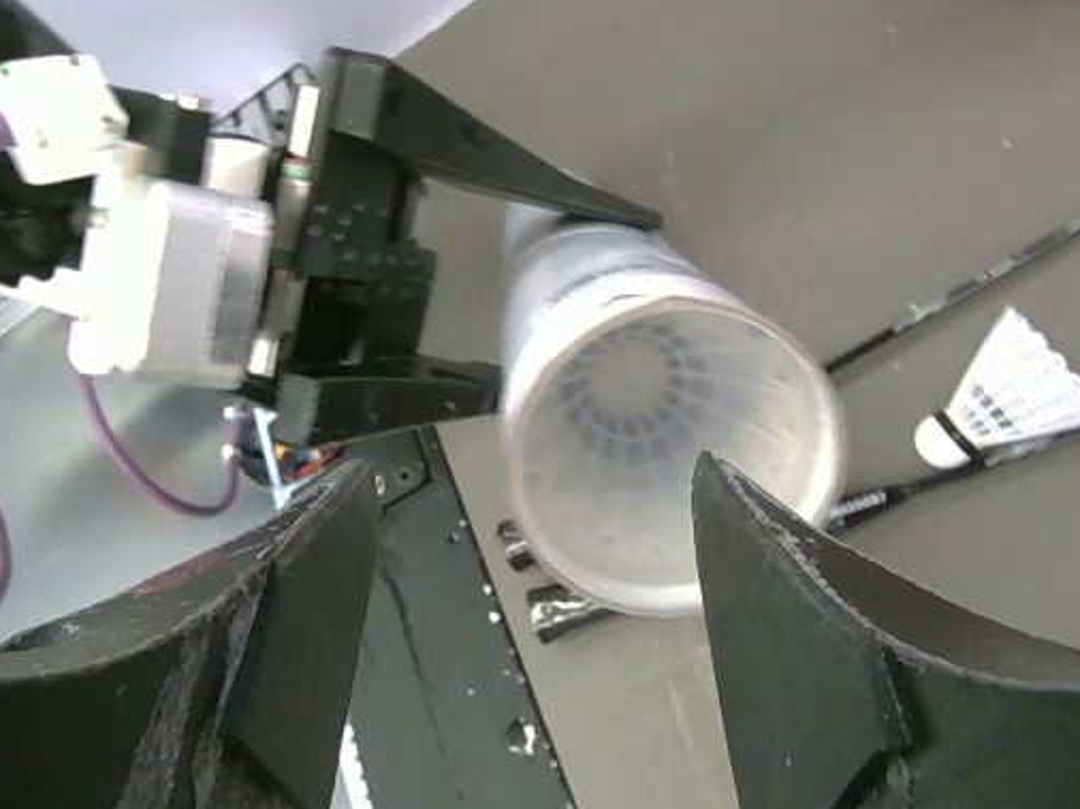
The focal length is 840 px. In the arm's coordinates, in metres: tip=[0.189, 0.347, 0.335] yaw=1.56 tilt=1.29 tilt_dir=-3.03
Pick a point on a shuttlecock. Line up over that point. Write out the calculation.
Shuttlecock: pixel (1019, 393)
Going straight down, the gripper lands at: (593, 511)
Offset right in the picture ~ 0.122 m
Offset up in the picture ~ 0.093 m
Picture right, in the arm's axes = (cos(yaw), sin(yaw)) = (cos(1.56), sin(1.56)) = (0.011, 1.000)
Picture up, in the arm's axes = (-sin(yaw), cos(yaw)) = (-1.000, 0.011)
Move = offset right * picture right + offset up * picture up = 0.122 * (0.011, 1.000) + 0.093 * (-1.000, 0.011) = (-0.092, 0.123) m
Goal = tip + move = (0.189, 0.347) + (-0.092, 0.123) = (0.097, 0.470) m
Distance to move = sqrt((-0.092)**2 + 0.123**2) = 0.154 m
Lined up before the move (within 0.02 m)? 0.154 >= 0.02, so no
